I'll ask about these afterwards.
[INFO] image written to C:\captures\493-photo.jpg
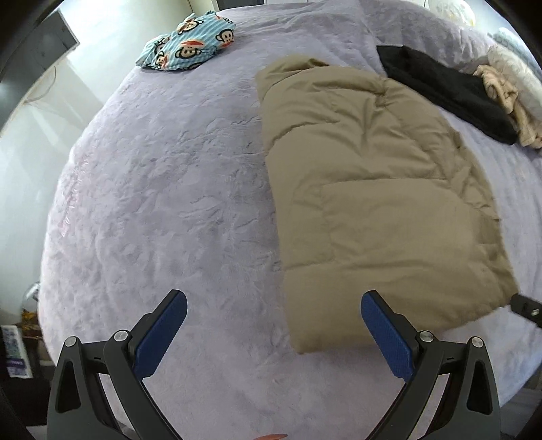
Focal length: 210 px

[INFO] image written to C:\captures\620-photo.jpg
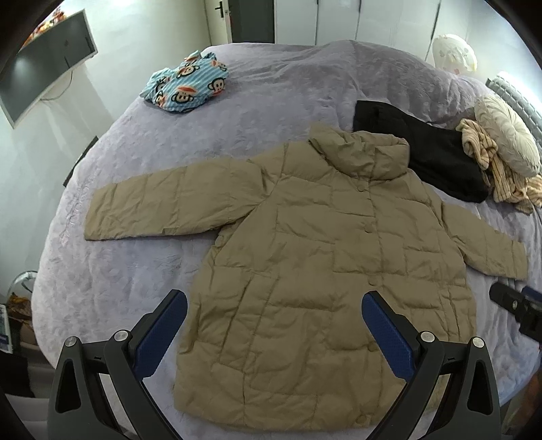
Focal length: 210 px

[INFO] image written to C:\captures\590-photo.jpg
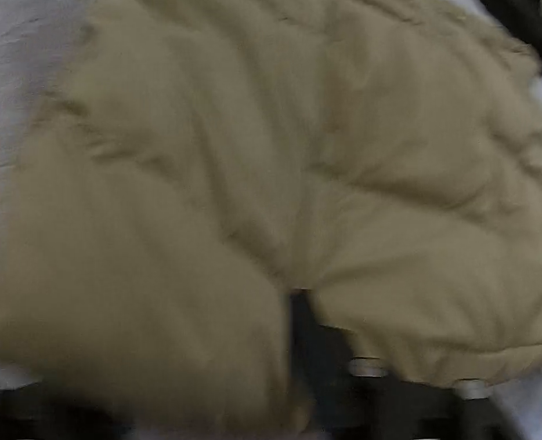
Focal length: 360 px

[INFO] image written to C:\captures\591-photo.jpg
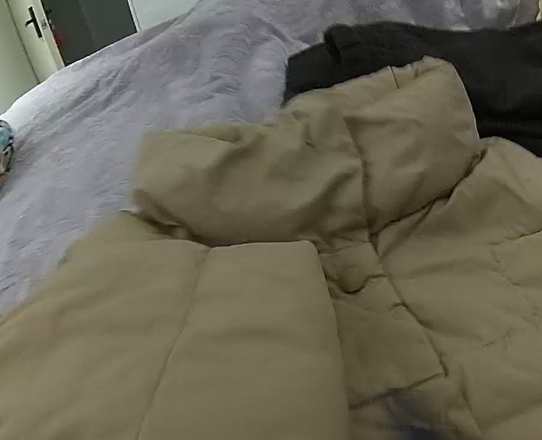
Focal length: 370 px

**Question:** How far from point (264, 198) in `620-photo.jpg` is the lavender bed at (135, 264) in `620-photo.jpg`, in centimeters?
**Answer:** 27.7

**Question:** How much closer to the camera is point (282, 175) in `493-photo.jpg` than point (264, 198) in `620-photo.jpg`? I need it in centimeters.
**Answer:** 19.2

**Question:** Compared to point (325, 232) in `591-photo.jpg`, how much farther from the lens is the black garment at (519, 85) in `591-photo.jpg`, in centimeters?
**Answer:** 9.2

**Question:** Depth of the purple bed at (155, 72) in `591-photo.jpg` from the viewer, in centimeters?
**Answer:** 55.6

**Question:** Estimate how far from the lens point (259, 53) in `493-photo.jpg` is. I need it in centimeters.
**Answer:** 41.1

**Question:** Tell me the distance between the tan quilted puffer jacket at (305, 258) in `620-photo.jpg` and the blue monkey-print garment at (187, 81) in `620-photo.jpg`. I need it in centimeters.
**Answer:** 64.0

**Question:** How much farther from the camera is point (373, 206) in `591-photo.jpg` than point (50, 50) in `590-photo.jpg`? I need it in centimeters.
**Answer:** 6.5

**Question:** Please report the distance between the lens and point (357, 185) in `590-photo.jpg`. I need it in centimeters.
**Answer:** 15.6

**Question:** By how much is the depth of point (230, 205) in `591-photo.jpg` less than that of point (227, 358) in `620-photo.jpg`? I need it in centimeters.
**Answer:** 3.9

